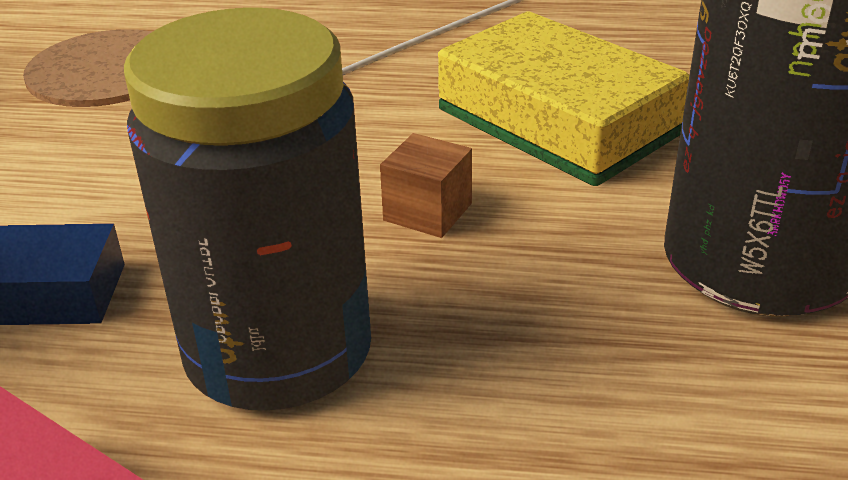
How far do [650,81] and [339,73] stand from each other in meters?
0.21

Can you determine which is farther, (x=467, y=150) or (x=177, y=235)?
(x=467, y=150)

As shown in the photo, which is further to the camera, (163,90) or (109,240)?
(109,240)

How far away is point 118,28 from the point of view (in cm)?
59.0

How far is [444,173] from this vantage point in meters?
0.40

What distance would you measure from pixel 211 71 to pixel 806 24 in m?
0.18

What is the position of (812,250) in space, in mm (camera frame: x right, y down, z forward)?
(136, 4, 343)

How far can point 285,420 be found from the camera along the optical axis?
33.3 cm

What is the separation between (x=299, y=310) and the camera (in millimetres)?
307

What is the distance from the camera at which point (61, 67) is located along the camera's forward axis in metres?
0.54

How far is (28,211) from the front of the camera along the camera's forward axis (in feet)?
1.43

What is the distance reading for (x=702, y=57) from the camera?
0.34 metres

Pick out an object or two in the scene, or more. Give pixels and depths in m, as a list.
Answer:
- sponge (563, 95): 0.442 m
- coaster (83, 69): 0.539 m

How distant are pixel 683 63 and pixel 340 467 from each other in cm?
32.6

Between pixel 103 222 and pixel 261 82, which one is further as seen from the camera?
pixel 103 222

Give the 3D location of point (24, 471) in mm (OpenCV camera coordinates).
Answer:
(-113, 65, 277)

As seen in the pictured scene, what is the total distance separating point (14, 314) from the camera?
14.66 inches

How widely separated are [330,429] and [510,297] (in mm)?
93
